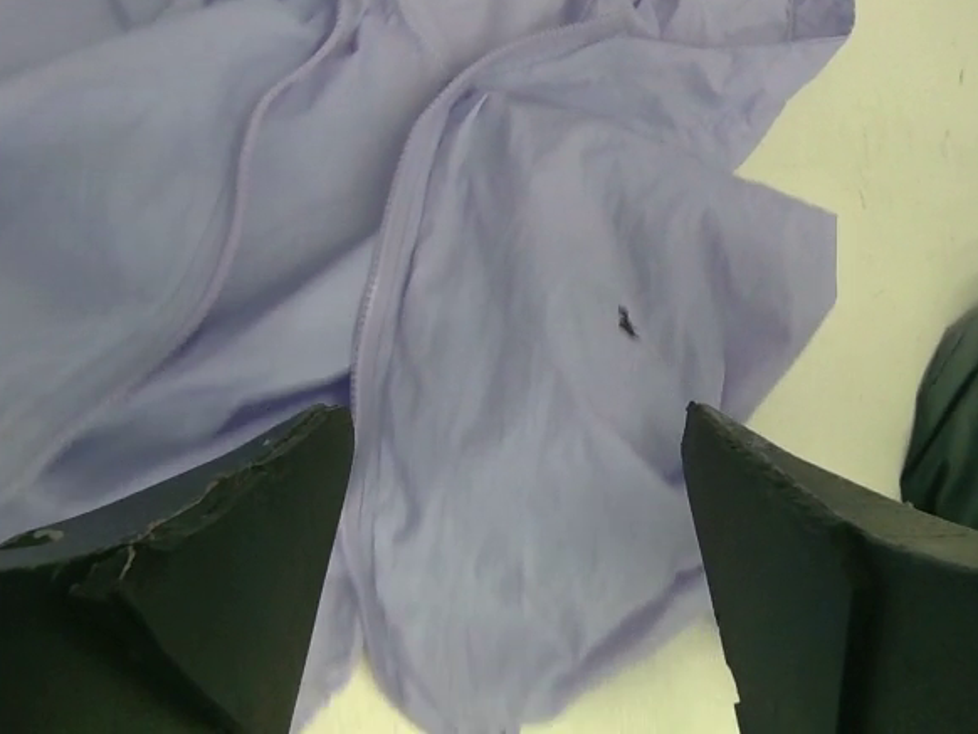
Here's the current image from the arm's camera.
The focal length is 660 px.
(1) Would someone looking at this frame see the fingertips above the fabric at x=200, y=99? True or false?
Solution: False.
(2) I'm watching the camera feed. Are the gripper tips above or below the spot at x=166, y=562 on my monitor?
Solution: Above.
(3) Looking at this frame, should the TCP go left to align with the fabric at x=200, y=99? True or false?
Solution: True.
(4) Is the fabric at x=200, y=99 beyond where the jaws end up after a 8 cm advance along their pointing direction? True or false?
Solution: True.
